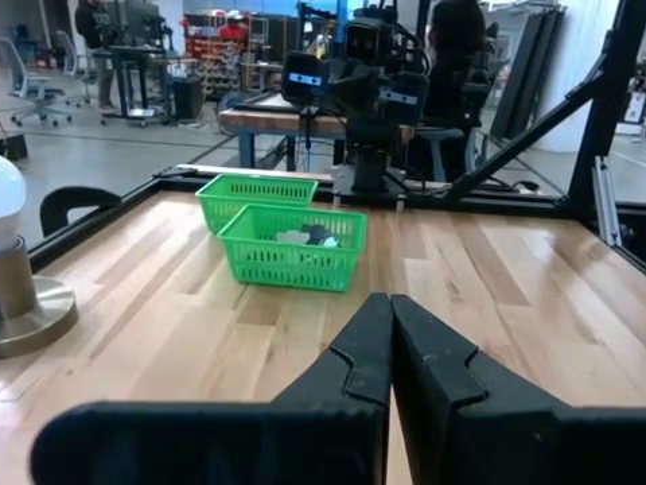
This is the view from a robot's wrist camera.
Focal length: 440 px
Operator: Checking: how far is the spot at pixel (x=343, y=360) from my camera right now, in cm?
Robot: 7.1
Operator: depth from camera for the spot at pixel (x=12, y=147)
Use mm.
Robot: 3438
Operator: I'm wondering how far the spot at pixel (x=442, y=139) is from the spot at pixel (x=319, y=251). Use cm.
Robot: 160.1
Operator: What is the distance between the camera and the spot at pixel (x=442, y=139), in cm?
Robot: 189.2
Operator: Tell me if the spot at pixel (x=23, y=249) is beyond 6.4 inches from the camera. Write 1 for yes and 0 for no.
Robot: 1
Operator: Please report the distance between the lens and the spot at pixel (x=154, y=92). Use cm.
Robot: 464.9
